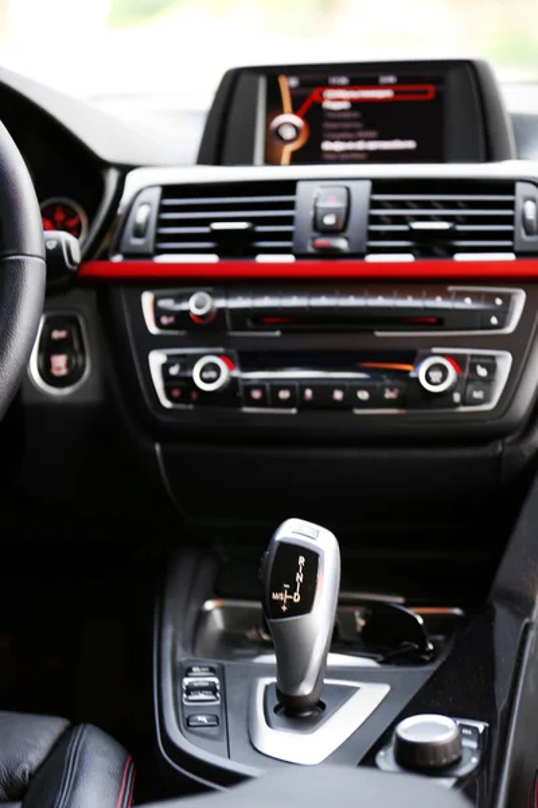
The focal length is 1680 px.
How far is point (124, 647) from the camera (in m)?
1.405
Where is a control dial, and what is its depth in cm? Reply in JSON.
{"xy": [427, 742], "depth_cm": 95.4}
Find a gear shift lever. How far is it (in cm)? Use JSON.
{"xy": [300, 608], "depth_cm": 104.5}
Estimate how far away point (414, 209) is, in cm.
120.6
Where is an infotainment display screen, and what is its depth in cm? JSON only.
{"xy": [357, 116], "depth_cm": 132.4}
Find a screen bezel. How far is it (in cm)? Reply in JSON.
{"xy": [462, 111], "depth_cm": 131.8}
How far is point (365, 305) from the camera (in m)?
1.199
